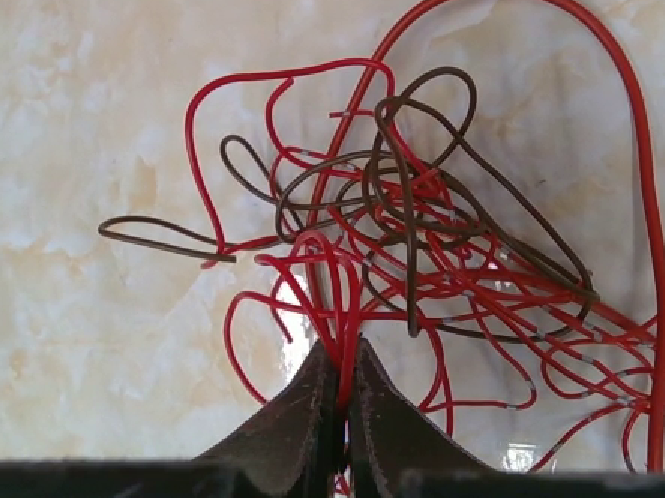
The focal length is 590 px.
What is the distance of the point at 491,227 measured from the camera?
16.6 cm

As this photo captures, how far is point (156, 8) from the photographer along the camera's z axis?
0.752ft

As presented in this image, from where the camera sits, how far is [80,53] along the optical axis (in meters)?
0.249

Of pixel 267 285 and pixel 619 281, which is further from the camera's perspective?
pixel 267 285

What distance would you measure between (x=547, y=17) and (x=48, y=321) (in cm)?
23.3

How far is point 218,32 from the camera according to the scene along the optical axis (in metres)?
0.216

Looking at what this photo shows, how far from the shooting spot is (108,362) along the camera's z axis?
0.813 ft

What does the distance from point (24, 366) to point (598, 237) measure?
9.83 inches

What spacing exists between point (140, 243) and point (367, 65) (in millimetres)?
115

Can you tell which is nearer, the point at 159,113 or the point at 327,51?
the point at 327,51

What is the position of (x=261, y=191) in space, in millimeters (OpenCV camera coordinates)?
(-25, -20, 210)

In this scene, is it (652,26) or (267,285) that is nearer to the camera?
(652,26)

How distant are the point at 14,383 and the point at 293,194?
0.571 feet

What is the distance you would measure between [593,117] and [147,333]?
179mm

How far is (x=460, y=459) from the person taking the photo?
0.076 meters

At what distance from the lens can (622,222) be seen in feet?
0.510

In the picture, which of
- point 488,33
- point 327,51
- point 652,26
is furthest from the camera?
point 327,51

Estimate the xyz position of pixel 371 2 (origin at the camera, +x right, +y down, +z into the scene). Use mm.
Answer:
(12, -78, 188)

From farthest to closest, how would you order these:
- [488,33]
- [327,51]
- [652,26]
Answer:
[327,51] → [488,33] → [652,26]

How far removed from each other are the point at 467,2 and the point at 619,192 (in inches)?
2.80

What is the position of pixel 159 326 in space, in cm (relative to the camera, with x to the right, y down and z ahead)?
(-6.8, 3.1, 23.4)

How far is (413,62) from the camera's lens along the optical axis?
0.182 meters

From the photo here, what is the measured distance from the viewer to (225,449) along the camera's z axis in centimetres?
8.1
